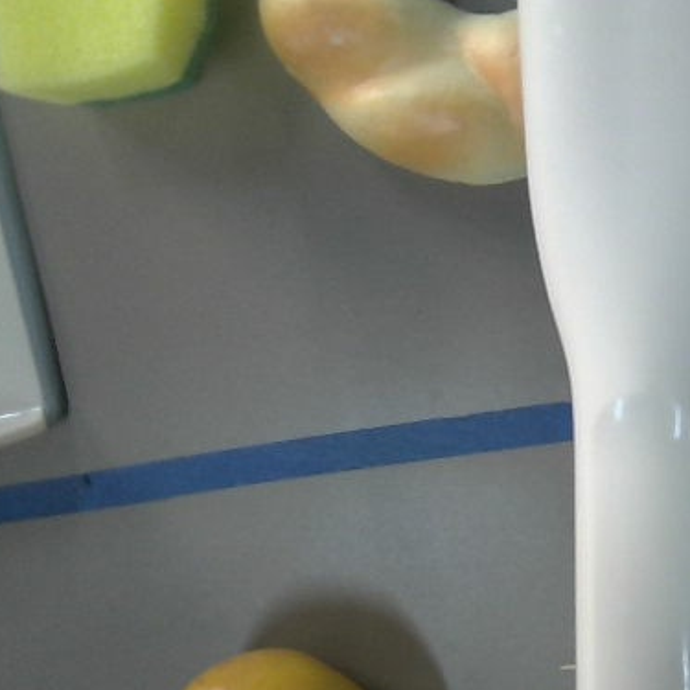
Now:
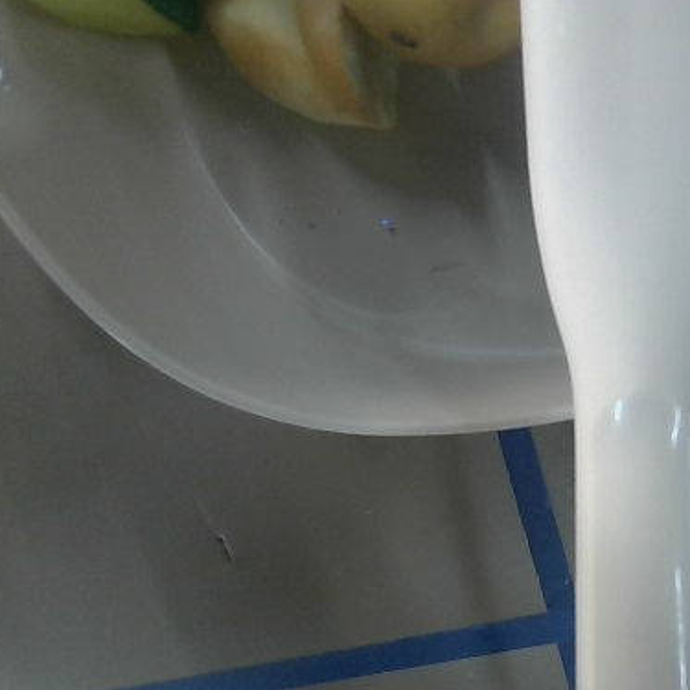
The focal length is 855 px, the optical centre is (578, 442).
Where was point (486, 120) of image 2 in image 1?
out of view
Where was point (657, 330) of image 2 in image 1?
moved
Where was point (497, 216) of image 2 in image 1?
out of view
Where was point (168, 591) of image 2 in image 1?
out of view
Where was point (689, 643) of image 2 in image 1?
moved
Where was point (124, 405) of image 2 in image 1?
out of view
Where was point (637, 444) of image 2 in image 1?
moved
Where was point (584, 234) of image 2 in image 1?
moved
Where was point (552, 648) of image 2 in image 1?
out of view
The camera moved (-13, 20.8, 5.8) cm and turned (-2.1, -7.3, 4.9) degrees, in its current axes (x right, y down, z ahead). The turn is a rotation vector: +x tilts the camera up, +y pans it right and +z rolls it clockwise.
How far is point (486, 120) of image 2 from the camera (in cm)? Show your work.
Same point in image 1: out of view, so can't triangulate
Depth by eye ~ 21.8 cm
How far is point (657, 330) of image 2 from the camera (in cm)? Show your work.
Same point in image 1: it moved, so can't triangulate
Depth by eye ~ 14.5 cm
